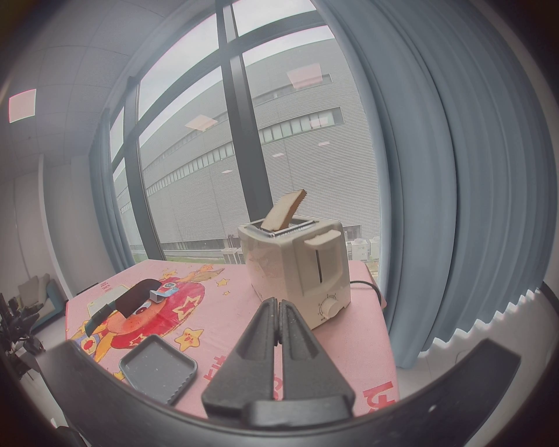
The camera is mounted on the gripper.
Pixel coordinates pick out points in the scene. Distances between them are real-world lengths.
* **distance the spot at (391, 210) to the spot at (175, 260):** 179.3 centimetres.
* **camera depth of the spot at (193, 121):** 85.1 centimetres.
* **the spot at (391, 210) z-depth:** 42.9 centimetres.
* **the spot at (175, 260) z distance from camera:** 137.8 centimetres.
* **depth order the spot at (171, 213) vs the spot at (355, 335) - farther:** The spot at (171, 213).
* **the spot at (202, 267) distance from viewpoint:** 52.7 centimetres.
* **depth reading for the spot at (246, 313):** 27.0 centimetres.
